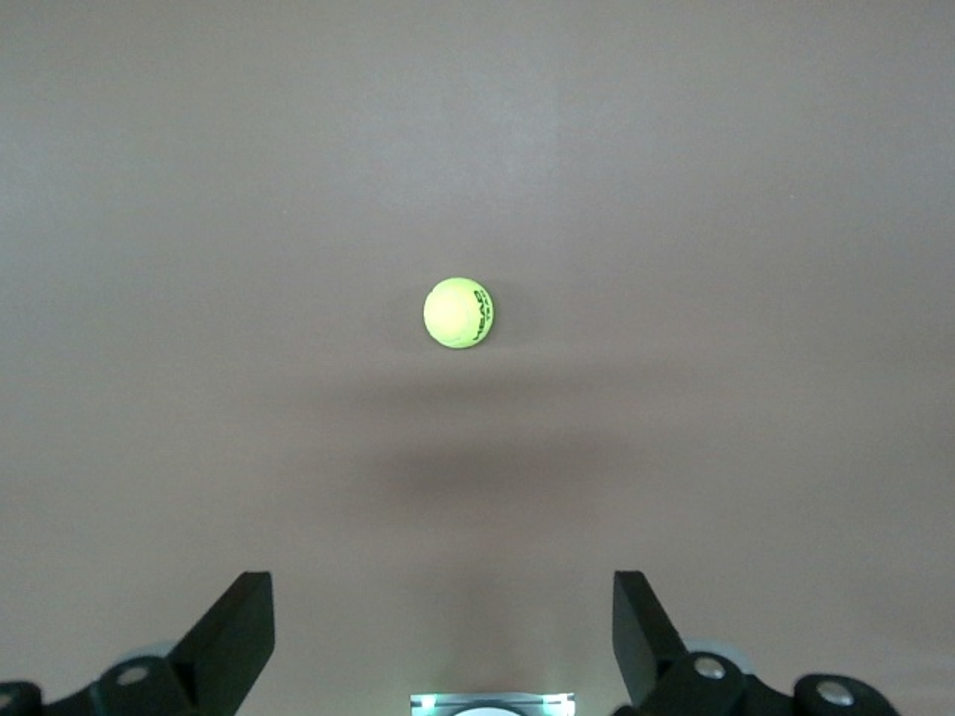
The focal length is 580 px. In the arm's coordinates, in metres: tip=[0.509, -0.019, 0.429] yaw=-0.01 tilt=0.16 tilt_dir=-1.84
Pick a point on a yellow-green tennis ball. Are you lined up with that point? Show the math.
Yellow-green tennis ball: pixel (458, 309)
Spot straight below the gripper: (487, 330)
Error right in the image ≈ -0.025 m
Error up in the image ≈ 0.022 m
Image right, in the arm's axes = (cos(yaw), sin(yaw)) = (cos(-0.01), sin(-0.01)) = (1.000, -0.010)
Image up, in the arm's axes = (-sin(yaw), cos(yaw)) = (0.010, 1.000)
Move = error right × image right + error up × image up = -0.025 × (1.000, -0.010) + 0.022 × (0.010, 1.000) = (-0.025, 0.022) m
New position = tip + move = (0.509, -0.019) + (-0.025, 0.022) = (0.484, 0.003) m
Distance to move = √((-0.025)² + 0.022²) = 0.033 m
Lined up (within 0.02 m)? 0.033 ≥ 0.02, so no
